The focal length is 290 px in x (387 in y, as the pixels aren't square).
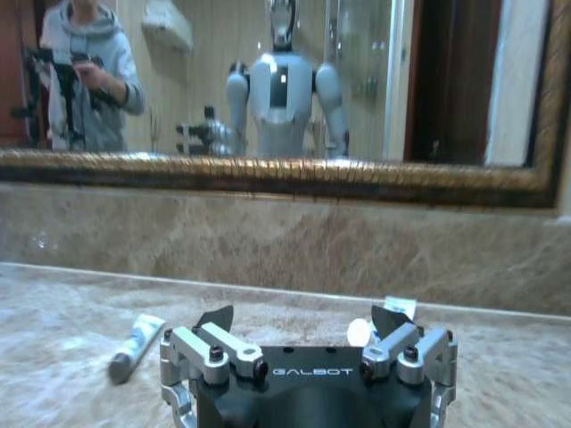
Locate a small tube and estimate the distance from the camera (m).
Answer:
(134, 346), 0.352 m

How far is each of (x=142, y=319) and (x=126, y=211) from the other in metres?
0.207

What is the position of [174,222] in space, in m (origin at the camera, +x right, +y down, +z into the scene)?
(-0.210, 0.004, 0.538)

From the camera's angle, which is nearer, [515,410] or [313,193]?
[515,410]

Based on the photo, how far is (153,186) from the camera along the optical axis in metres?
0.535

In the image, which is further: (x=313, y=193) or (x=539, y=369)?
(x=313, y=193)

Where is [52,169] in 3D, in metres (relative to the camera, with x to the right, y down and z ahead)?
(-0.448, -0.071, 0.549)

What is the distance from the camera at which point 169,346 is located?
15.0cm

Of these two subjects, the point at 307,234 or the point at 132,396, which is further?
the point at 307,234

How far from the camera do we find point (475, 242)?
47.2 centimetres

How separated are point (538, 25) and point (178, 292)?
2.137 ft

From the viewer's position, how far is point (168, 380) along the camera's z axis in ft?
0.501

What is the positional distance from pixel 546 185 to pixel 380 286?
0.273 meters

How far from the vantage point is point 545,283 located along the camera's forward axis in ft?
1.523

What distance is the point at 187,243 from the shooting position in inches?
21.25

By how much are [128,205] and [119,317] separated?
17.8 centimetres

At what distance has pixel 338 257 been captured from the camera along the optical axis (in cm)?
50.6

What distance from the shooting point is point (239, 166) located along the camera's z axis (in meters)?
0.497
